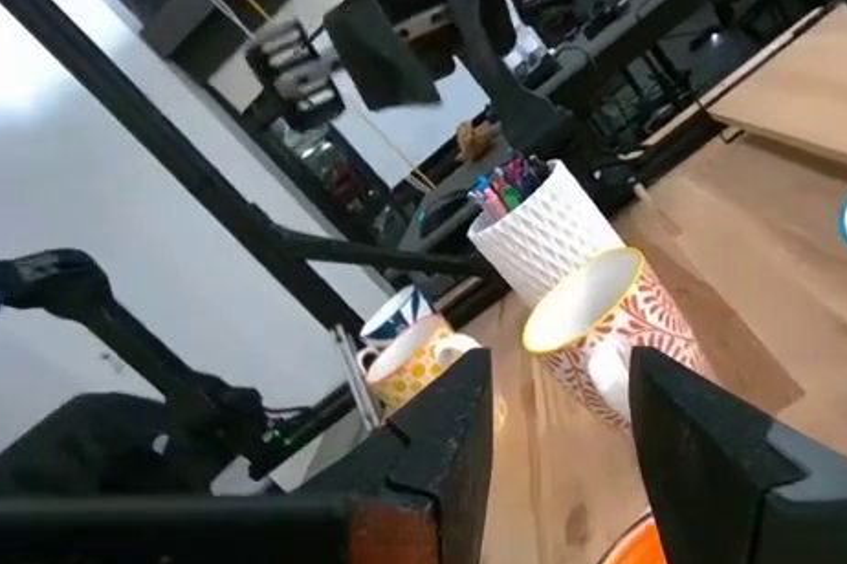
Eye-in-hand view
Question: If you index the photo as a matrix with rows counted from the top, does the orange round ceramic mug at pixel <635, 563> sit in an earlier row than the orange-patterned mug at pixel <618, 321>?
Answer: No.

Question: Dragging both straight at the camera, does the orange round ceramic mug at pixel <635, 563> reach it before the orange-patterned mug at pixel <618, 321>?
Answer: Yes.

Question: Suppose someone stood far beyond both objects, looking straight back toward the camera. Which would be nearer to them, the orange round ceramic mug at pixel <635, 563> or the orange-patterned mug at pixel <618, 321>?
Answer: The orange-patterned mug.

